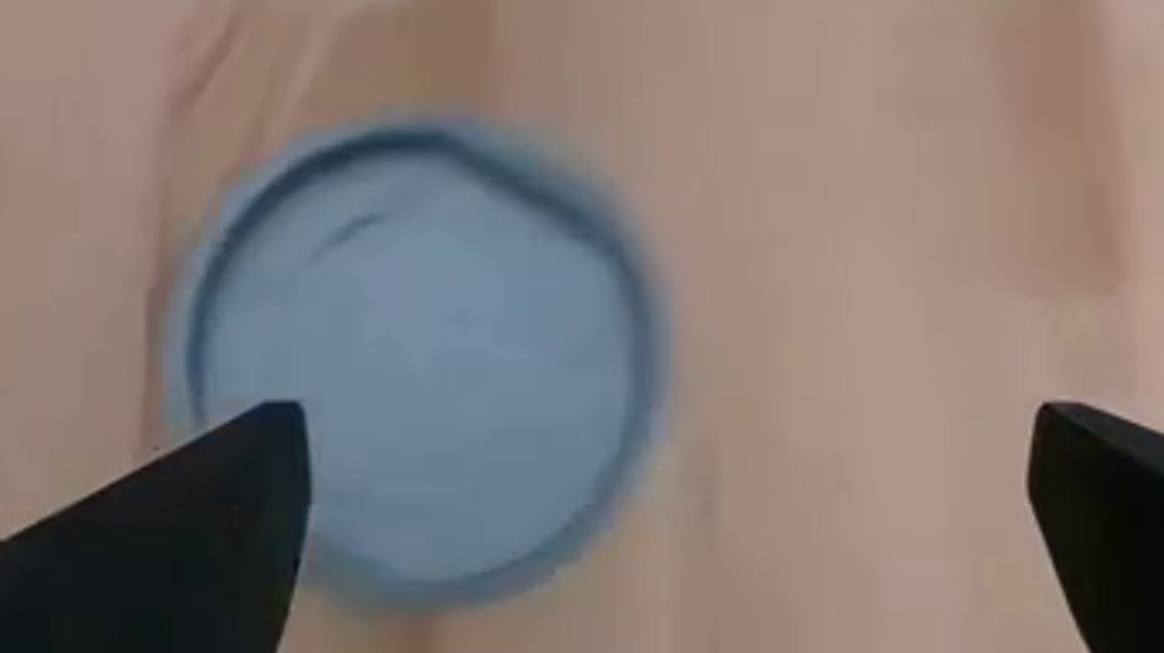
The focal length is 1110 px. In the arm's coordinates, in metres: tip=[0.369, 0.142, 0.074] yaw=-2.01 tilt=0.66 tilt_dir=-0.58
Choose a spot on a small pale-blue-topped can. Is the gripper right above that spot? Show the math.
Small pale-blue-topped can: at (417, 356)
Going straight down, the gripper lands at: (635, 476)
Error right in the picture ≈ -0.029 m
Error up in the picture ≈ 0.014 m
Picture right, in the arm's axes = (cos(yaw), sin(yaw)) = (cos(-2.01), sin(-2.01)) = (-0.425, -0.905)
Picture up, in the arm's axes = (-sin(yaw), cos(yaw)) = (0.905, -0.425)
Move = error right · picture right + error up · picture up = -0.029 · (-0.425, -0.905) + 0.014 · (0.905, -0.425) = (0.025, 0.020) m
Target = tip + move = (0.369, 0.142) + (0.025, 0.020) = (0.394, 0.162) m
Length of the move = √(0.025² + 0.020²) = 0.032 m
Lined up (within 0.02 m)? 0.032 ≥ 0.02, so no
